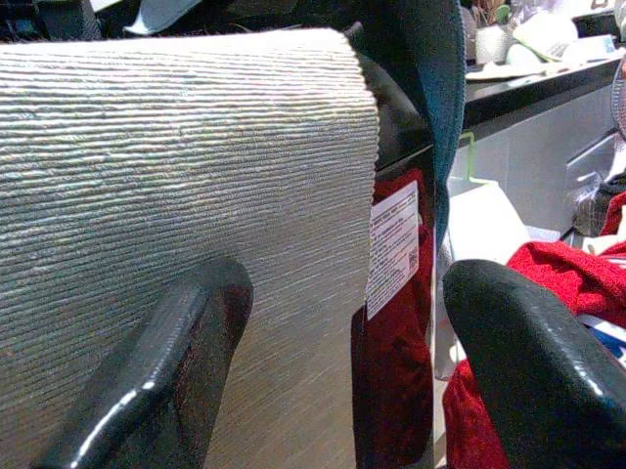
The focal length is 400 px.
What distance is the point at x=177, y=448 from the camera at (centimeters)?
6.3 centimeters
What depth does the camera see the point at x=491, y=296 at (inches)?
3.1 inches
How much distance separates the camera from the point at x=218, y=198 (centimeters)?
10.0 centimeters
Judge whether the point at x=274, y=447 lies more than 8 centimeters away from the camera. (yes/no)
Yes
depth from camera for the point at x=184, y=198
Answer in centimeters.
9.4 centimeters
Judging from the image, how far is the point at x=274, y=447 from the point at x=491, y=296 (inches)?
3.8 inches
